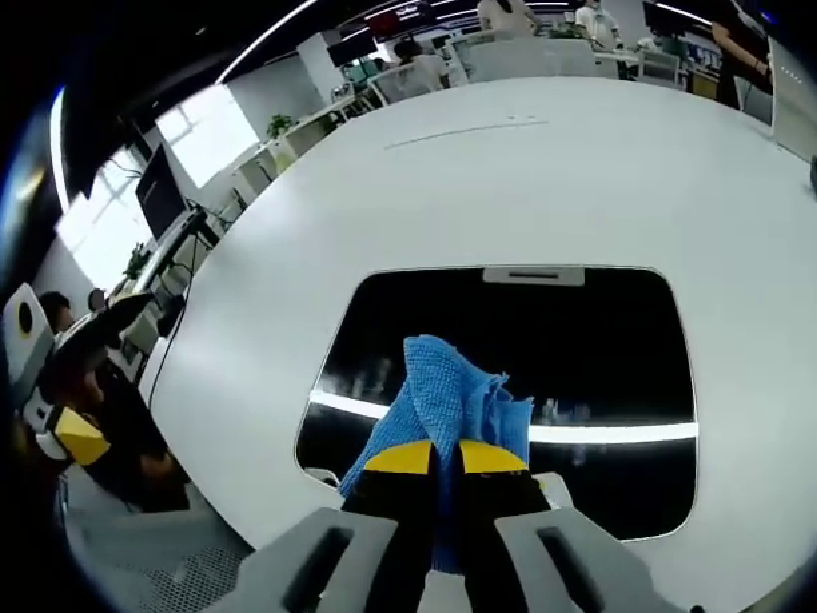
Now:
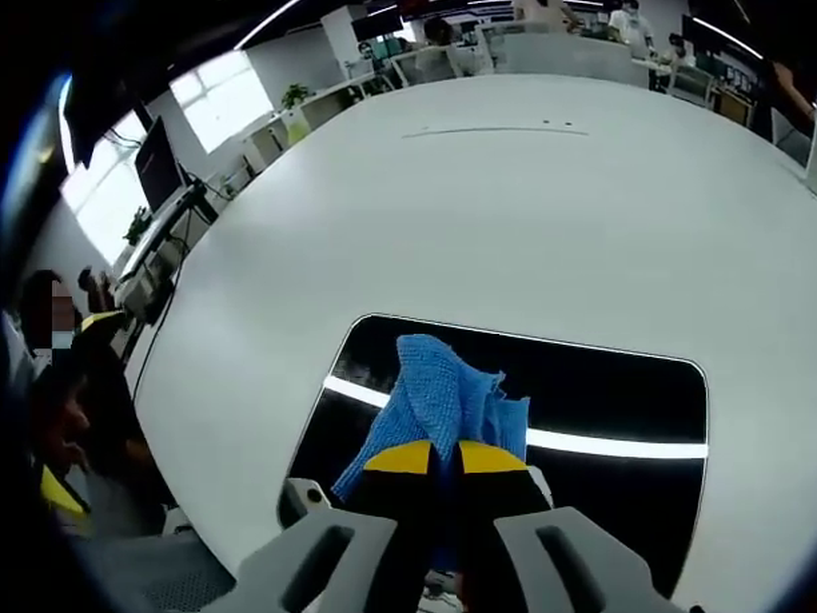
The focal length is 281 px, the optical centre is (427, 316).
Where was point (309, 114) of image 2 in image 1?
[294, 142]
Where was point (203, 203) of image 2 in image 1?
[205, 228]
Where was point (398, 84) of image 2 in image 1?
[378, 104]
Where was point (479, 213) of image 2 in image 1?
[461, 198]
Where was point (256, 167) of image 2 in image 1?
[247, 198]
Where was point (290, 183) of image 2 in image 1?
[286, 202]
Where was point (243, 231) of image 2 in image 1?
[244, 251]
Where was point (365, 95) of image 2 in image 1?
[346, 118]
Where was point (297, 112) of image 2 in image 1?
[282, 142]
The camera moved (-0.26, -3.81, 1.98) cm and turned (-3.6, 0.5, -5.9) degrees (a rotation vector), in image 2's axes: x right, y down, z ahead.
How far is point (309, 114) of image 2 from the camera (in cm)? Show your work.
Match in image 1: (294, 142)
Lens distortion: too large to triangulate
Depth by eye ≈ 268.1 cm
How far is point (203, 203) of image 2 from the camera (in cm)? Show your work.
Match in image 1: (205, 228)
Lens distortion: too large to triangulate
Depth by eye ≈ 60.4 cm
